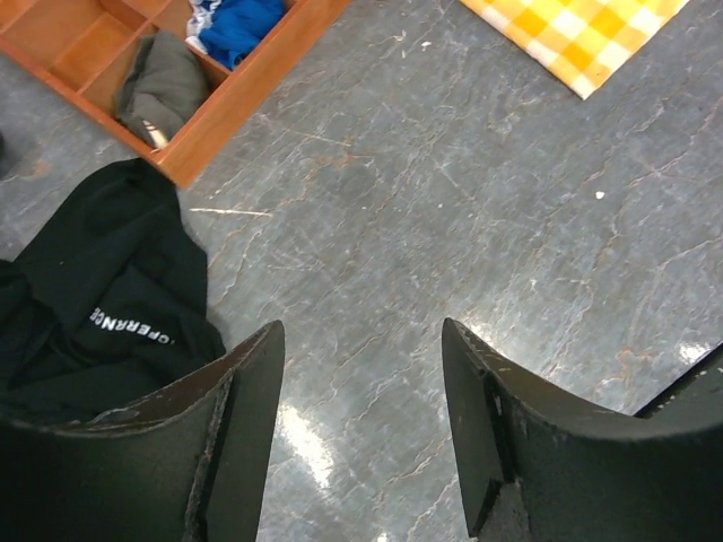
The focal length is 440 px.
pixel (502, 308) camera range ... 13.8 inches
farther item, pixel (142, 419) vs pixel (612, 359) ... pixel (612, 359)
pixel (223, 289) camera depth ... 13.7 inches
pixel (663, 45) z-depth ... 15.9 inches
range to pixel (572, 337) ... 13.6 inches
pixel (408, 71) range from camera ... 15.5 inches
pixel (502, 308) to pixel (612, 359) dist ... 3.7 inches
